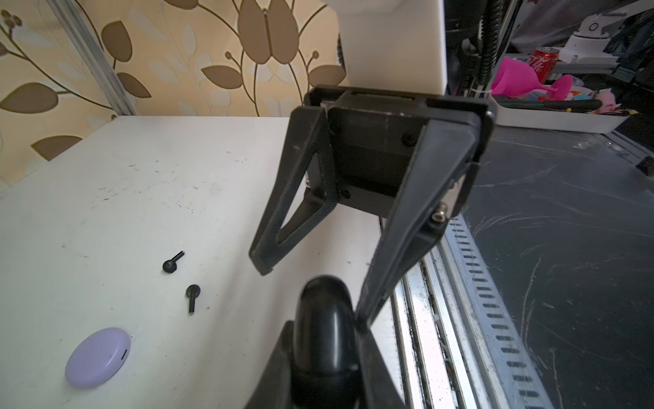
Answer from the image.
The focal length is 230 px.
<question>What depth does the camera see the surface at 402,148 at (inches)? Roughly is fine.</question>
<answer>4 inches.</answer>
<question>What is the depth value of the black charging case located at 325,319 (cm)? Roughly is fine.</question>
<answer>7 centimetres.</answer>
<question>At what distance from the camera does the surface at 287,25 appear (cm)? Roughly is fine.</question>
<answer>55 centimetres.</answer>
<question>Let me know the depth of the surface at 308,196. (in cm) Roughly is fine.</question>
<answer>15 centimetres.</answer>
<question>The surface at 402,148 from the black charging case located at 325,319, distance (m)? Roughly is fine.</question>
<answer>0.08 metres.</answer>
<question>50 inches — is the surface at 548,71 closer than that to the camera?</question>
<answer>Yes.</answer>
